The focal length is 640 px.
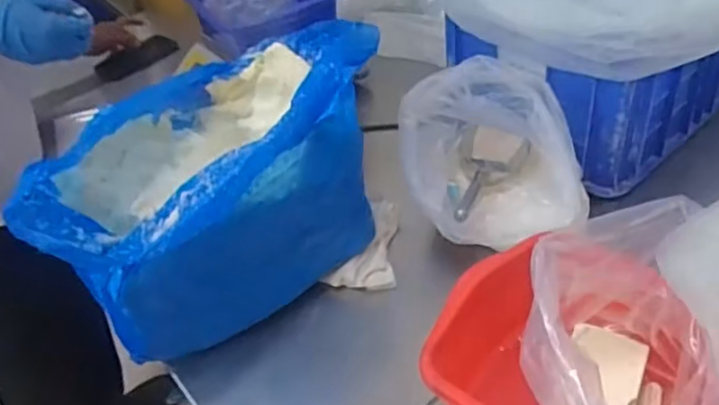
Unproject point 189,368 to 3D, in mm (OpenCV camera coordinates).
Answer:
(-203, 199, 784)

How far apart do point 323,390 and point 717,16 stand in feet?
2.06

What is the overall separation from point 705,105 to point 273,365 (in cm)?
76.3

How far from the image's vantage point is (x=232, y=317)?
31.27 inches

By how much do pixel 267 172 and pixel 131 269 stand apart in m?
0.17

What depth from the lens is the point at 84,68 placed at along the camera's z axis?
1.42 m

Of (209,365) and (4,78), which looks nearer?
(209,365)

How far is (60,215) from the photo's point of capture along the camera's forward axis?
2.183 feet

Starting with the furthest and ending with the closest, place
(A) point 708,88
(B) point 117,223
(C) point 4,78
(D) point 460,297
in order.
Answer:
1. (C) point 4,78
2. (A) point 708,88
3. (B) point 117,223
4. (D) point 460,297

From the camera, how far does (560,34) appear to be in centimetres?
76.5

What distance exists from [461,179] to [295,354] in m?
0.33

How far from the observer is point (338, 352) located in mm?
761

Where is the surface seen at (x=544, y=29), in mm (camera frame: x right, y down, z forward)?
(226, -211, 776)

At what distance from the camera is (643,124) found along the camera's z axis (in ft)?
2.79

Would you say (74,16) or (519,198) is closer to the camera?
(519,198)

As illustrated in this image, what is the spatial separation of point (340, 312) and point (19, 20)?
0.56 m

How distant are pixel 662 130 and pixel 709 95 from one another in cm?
12.7

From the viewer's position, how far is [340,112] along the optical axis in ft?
2.43

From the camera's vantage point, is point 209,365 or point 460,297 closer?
point 460,297

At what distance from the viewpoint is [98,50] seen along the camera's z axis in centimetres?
144.1

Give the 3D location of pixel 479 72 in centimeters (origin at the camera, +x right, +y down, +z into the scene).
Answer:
(15.0, -16.1, 79.3)

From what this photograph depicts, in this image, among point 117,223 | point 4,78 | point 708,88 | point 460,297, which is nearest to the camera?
point 460,297

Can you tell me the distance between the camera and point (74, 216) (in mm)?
675
